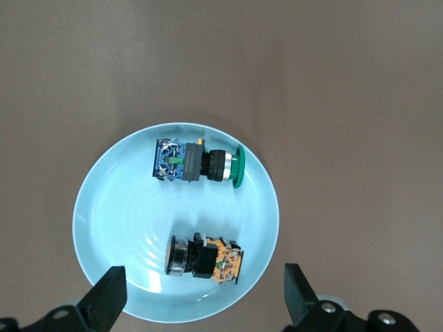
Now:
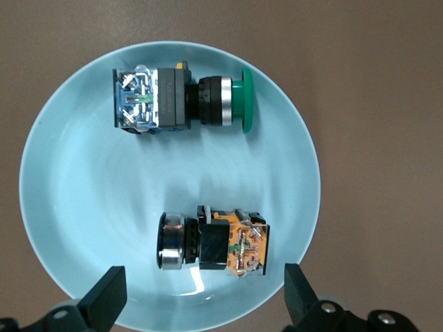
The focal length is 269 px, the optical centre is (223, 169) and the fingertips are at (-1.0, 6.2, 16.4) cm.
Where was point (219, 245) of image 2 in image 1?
[210, 262]
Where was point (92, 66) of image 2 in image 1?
[139, 132]
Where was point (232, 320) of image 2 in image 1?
[208, 316]
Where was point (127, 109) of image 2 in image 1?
[162, 166]
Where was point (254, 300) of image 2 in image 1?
[226, 302]
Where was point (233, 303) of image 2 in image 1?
[211, 303]
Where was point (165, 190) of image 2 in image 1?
[173, 219]
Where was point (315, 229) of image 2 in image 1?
[272, 256]
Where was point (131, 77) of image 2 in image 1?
[168, 145]
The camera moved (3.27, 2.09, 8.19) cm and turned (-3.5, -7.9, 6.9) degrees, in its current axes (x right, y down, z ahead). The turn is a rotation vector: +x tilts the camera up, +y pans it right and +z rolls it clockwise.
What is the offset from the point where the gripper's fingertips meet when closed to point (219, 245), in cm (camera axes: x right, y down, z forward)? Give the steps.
Same point in image 1: (210, 262)
Lens distortion: small
Without the rotation = (210, 262) rotated by (3.5, 7.9, -6.9) degrees = (257, 243)
Shift in x = 257 - 219 = 38 px
Pixels from centre = 257 - 223 = 34 px
Depth = (focal length × move right - pixels from centre × move ahead) / shift = (269 × 3.27 - 34 × 8.19) / 38 = (879.63 - 278.46) / 38 = 601.17 / 38 = 15.8 cm
Right of the camera = (x - centre x) × depth / focal length = (219 - 223) × 15.8 / 269 = -0.2 cm
Down from the camera = (y - centre y) × depth / focal length = (245 - 169) × 15.8 / 269 = 4.5 cm
Offset = (right, down, depth) - fingertips = (-0.2, 4.5, 15.8) - (-1.0, 6.2, 16.4) = (0.8, -1.7, -0.6) cm
Is that point where the fingertips would close? maybe
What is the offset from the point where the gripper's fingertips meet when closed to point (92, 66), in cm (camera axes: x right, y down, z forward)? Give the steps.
Same point in image 1: (139, 132)
Lens distortion: small
Without the rotation = (139, 132) rotated by (3.5, 7.9, -6.9) degrees = (173, 125)
Shift in x = 173 - 92 = 81 px
Pixels from centre = 173 - 223 = -50 px
Depth = (focal length × move right - pixels from centre × move ahead) / shift = (269 × 3.27 - (-50) × 8.19) / 81 = (879.63 - (-409.5)) / 81 = 1289.13 / 81 = 15.9 cm
Right of the camera = (x - centre x) × depth / focal length = (92 - 223) × 15.9 / 269 = -7.7 cm
Down from the camera = (y - centre y) × depth / focal length = (66 - 169) × 15.9 / 269 = -6.1 cm
Offset = (right, down, depth) - fingertips = (-7.7, -6.1, 15.9) - (-1.0, 6.2, 16.4) = (-6.7, -12.3, -0.5) cm
Is that point where the fingertips would close? no
